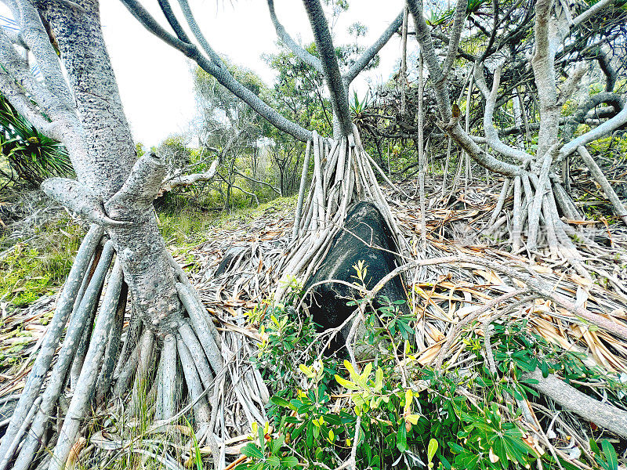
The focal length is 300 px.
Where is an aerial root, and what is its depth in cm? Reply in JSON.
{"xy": [332, 203], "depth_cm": 214.8}
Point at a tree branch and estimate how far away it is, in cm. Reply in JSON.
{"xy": [490, 115], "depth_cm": 244.6}
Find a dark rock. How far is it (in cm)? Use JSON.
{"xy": [346, 271], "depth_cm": 159.7}
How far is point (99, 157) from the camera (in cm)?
151.0
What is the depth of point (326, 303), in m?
1.61
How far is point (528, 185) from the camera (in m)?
2.18
